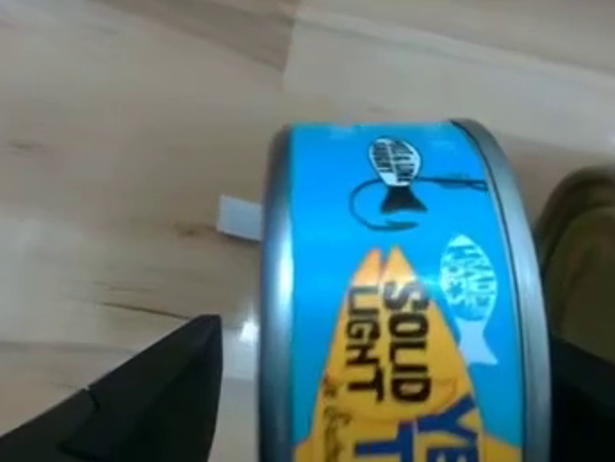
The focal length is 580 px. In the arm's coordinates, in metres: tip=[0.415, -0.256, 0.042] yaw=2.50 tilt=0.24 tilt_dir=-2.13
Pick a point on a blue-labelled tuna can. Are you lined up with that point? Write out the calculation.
Blue-labelled tuna can: at (400, 357)
Going straight down, the gripper lands at: (363, 343)
Error right in the picture ~ 0.001 m
Error up in the picture ~ 0.011 m, after correcting for the viewing angle (in raw pixels, the point is below the landing spot)
Picture right, in the arm's axes = (cos(yaw), sin(yaw)) = (cos(2.50), sin(2.50)) = (-0.801, 0.598)
Picture up, in the arm's axes = (-sin(yaw), cos(yaw)) = (-0.598, -0.801)
Move = error right * picture right + error up * picture up = 0.001 * (-0.801, 0.598) + 0.011 * (-0.598, -0.801) = (-0.007, -0.008) m
Target = tip + move = (0.415, -0.256) + (-0.007, -0.008) = (0.408, -0.264) m
Length of the move = sqrt((-0.007)**2 + (-0.008)**2) = 0.011 m
Lined up (within 0.02 m)? 0.011 < 0.02, so yes
